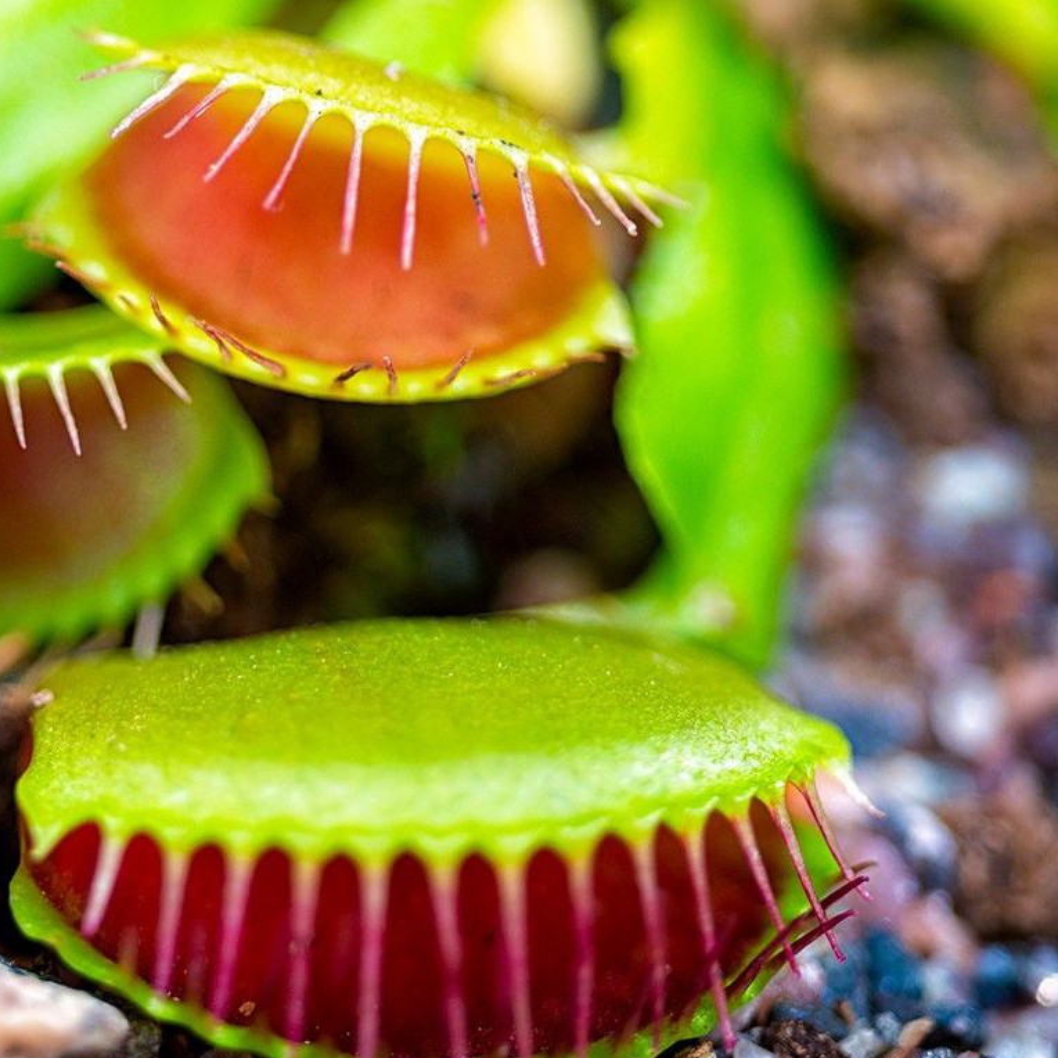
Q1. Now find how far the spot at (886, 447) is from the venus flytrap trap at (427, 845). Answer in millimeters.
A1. 52 millimeters or so.

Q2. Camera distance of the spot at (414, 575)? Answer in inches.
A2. Roughly 4.2 inches.

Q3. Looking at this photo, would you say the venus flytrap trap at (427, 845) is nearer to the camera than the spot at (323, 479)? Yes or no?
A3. yes

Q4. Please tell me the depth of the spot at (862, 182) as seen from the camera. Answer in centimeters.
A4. The spot at (862, 182) sits about 11.4 centimeters away.

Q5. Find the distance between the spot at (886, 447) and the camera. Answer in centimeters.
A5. Somewhere near 11.6 centimeters.

